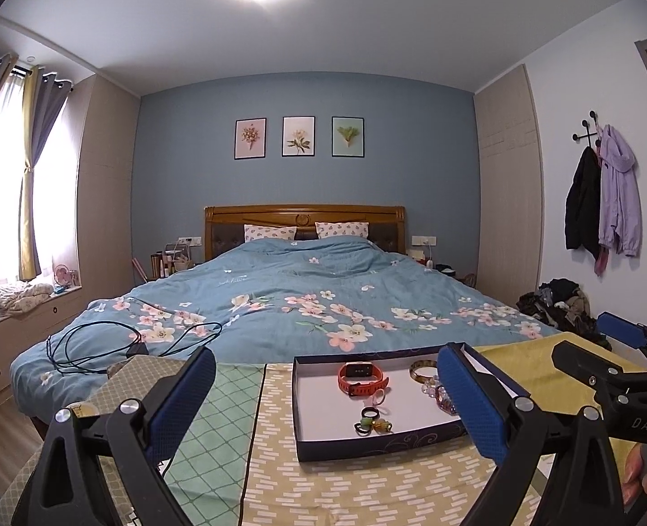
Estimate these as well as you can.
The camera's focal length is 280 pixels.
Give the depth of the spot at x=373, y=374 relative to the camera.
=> 0.39 metres.
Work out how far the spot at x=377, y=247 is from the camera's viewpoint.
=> 2.13 metres.
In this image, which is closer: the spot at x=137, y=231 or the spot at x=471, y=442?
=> The spot at x=471, y=442.
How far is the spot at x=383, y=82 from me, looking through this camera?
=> 2.27 metres.
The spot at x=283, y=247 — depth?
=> 2.07 metres.
